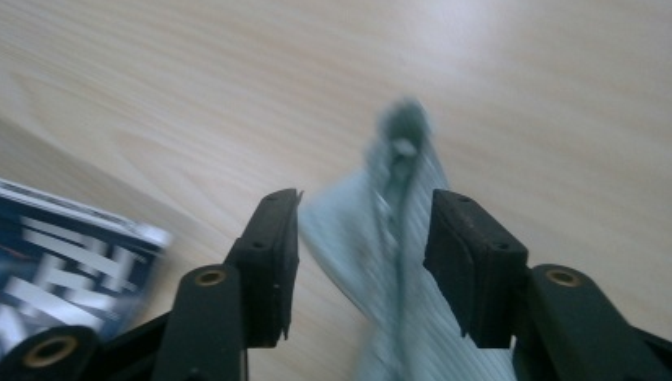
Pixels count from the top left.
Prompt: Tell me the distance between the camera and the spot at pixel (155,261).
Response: 16.2 cm

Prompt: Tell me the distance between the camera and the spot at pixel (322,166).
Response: 18.1 cm

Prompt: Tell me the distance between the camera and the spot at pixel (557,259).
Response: 16.0 cm

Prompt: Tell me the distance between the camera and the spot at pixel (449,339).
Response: 13.5 cm

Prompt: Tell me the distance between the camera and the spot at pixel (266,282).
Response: 7.1 cm

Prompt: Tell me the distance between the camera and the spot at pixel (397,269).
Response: 15.6 cm

